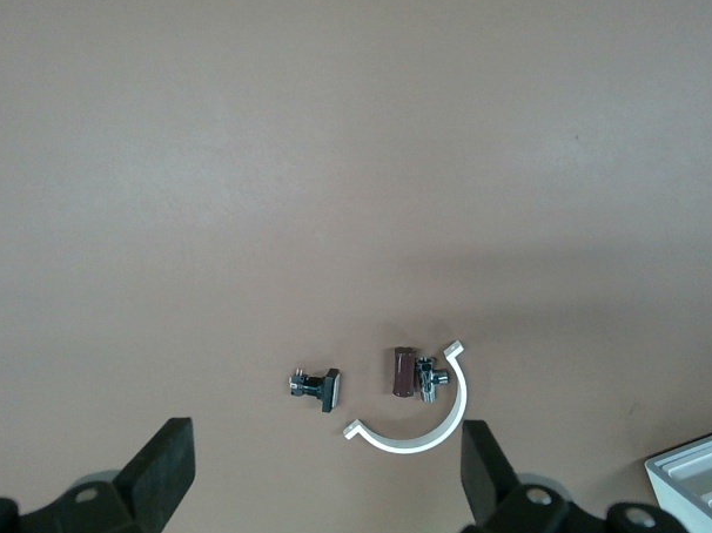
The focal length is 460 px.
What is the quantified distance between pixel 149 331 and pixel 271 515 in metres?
0.312

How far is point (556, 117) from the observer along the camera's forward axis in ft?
1.897

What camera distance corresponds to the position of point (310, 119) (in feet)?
1.877

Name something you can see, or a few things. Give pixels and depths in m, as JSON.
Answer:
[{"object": "white clip", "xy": [414, 445], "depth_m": 0.613}]

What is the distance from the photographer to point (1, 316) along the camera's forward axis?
59.4 centimetres

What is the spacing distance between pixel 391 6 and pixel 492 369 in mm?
484

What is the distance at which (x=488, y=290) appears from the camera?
1.984 feet

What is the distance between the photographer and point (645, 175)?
1.936 feet

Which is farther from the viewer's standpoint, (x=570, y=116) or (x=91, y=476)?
(x=91, y=476)

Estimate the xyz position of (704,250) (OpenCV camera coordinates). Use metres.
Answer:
(0.467, -0.021, 0.605)

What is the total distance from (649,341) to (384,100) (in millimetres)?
483

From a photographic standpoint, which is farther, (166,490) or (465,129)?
(465,129)

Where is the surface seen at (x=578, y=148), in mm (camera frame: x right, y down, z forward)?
(286, -152, 584)

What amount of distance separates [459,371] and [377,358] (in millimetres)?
109

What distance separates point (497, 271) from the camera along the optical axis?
0.602 meters

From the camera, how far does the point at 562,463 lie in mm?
639

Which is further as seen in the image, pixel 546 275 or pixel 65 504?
pixel 546 275

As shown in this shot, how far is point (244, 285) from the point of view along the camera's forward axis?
59.7 cm
